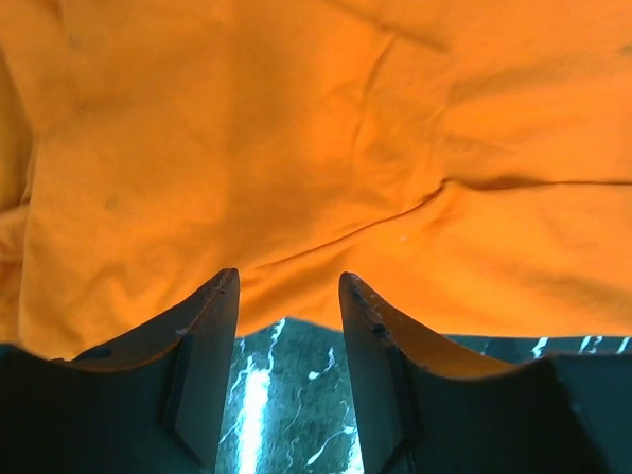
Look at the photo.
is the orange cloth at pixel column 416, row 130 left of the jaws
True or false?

False.

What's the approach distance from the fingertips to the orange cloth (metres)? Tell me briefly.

Estimated 0.081 m.

